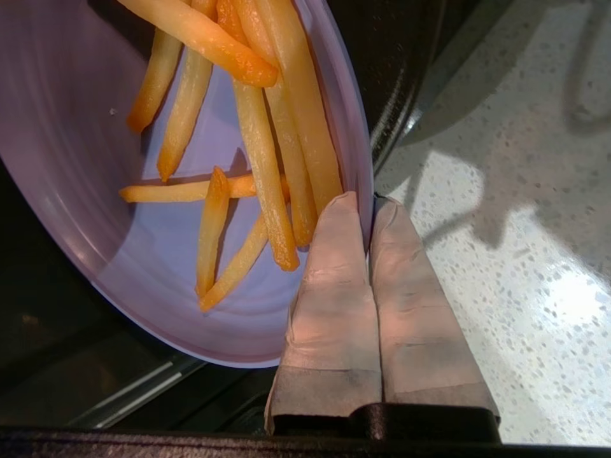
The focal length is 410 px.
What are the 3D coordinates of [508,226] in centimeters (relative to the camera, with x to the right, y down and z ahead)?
(10.0, -0.1, 19.6)

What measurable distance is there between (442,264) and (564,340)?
0.229 ft

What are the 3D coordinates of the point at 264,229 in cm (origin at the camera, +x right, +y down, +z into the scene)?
(-1.5, 0.0, 15.5)

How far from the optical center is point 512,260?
0.654 feet

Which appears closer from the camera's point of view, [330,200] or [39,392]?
[330,200]

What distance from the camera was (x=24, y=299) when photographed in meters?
0.27

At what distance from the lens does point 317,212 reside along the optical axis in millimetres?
132

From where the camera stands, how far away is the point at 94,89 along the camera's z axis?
7.69 inches

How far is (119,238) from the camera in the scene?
216 millimetres

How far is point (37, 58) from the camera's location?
0.602 feet

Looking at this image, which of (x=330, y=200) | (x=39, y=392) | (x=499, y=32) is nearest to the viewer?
(x=330, y=200)

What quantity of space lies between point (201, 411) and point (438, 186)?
7.94 inches

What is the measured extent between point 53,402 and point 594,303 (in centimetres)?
30.2

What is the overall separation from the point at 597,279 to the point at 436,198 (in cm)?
8.3

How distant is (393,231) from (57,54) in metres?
0.17

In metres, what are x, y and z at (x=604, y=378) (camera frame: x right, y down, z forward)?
(0.143, 0.072, 0.188)

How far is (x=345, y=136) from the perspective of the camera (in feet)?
0.37

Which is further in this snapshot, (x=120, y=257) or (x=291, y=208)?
(x=120, y=257)

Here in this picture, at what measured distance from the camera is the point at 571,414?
20.4 cm

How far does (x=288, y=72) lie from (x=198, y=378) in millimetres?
222

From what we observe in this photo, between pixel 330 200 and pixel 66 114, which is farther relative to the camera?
pixel 66 114

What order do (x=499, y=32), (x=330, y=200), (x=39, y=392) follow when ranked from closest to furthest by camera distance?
(x=330, y=200)
(x=499, y=32)
(x=39, y=392)

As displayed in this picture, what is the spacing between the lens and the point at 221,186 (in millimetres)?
166
